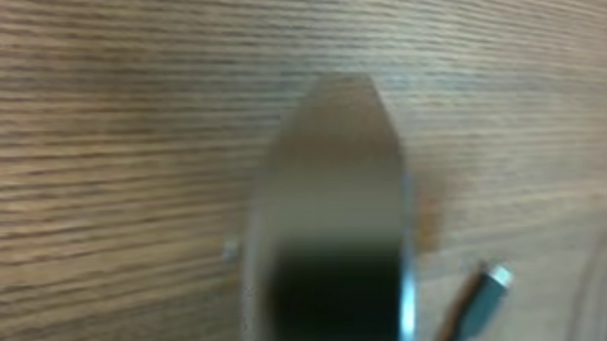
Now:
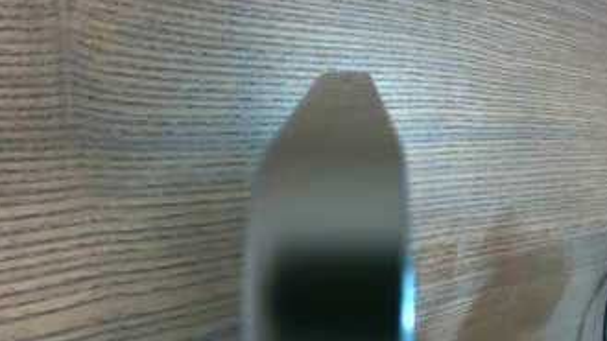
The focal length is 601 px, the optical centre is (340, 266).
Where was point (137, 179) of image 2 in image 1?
[4, 125]
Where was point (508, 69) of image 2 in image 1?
[510, 4]
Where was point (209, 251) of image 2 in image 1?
[110, 215]
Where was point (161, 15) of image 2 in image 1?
out of view
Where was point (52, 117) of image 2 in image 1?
out of view
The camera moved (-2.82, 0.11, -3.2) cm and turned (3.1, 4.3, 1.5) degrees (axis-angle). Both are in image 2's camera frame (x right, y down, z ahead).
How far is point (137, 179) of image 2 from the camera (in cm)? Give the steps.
Match in image 1: (4, 125)
Lens distortion: small
With the camera's turn undone = (4, 125) rotated by (-3.1, -4.3, -1.5) degrees = (-57, 163)
Disparity in x = -57 - 137 = -194 px
Pixels from centre = -57 - 340 = -397 px
Depth = (focal length * move right - pixels from centre * move ahead) / disparity = (601 * (-2.82) - (-397) * (-3.2)) / (-194) = (-1694.82 - 1270.4) / (-194) = -2965.22 / (-194) = 15.3 cm
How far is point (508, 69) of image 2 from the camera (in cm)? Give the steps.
Match in image 1: (510, 4)
Lens distortion: small
With the camera's turn undone = (510, 4) rotated by (-3.1, -4.3, -1.5) degrees = (453, 42)
Disparity in x = 453 - 508 = -55 px
Pixels from centre = 453 - 340 = 113 px
Depth = (focal length * move right - pixels from centre * move ahead) / disparity = (601 * (-2.82) - 113 * (-3.2)) / (-55) = (-1694.82 - (-361.6)) / (-55) = -1333.22 / (-55) = 24.2 cm
